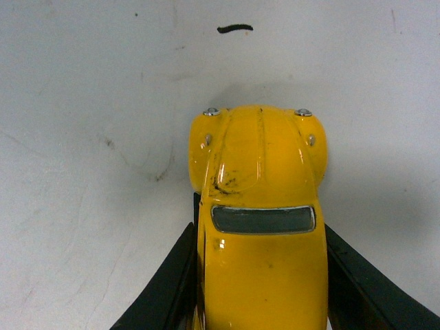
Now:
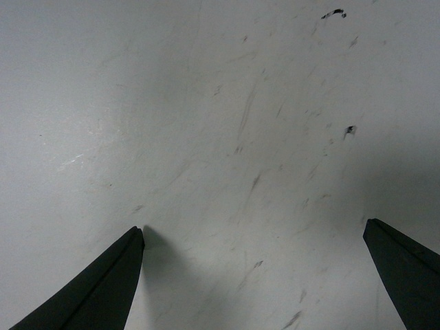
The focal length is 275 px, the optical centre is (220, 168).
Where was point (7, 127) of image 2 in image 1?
out of view
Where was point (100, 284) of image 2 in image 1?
on the gripper
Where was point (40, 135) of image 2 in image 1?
out of view
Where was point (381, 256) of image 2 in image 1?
on the gripper
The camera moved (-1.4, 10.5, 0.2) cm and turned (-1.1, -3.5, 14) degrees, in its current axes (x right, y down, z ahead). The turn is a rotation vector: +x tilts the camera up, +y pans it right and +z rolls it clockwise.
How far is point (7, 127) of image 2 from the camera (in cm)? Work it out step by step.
Same point in image 1: out of view, so can't triangulate
Depth by eye ≈ 10.0 cm
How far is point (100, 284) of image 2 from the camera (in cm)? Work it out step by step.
Same point in image 1: it moves with the camera, so can't triangulate
Depth by eye ≈ 7.1 cm
